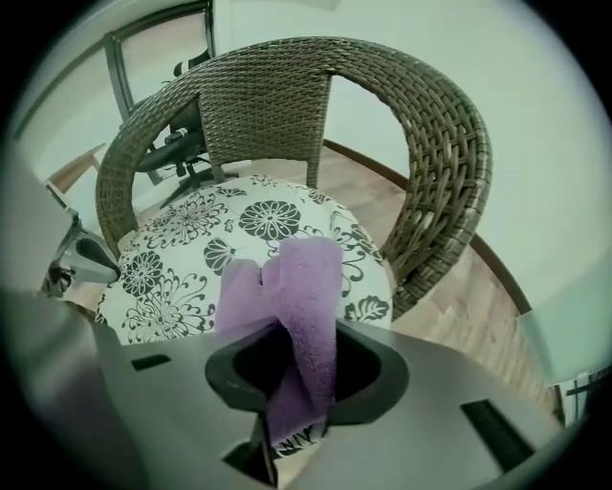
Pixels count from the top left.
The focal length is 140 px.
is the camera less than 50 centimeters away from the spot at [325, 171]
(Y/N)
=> N
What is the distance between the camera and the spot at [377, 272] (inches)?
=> 4.4 inches
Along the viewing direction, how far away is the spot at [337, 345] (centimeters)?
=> 8.1 centimeters
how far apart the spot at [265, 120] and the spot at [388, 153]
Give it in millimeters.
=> 1214 millimeters
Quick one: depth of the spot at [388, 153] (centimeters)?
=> 101.0 centimeters
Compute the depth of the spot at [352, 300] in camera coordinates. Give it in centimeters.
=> 10.3 centimeters
